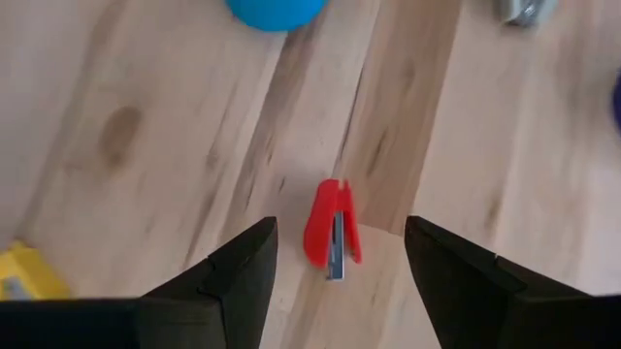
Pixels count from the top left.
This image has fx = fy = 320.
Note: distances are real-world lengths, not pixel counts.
Please determine how far apart point (575, 103) and point (403, 324) are. Answer in a sentence.

The actual distance between point (575, 103) and point (403, 324) is close to 0.153 metres.

Please tell me the depth of point (403, 324) as seen from the camera. Answer in a sentence.

Point (403, 324) appears at a camera distance of 0.153 metres.

Depth to point (575, 103), please. Answer in a sentence.

From the lens, point (575, 103) is about 0.171 metres away.

Estimate the distance between the camera and point (102, 279). Answer in a sentence.

The z-distance from the camera to point (102, 279) is 0.151 metres.

Give me the range from the camera to point (180, 136). Answer in a sentence.

Point (180, 136) sits 0.161 metres from the camera.

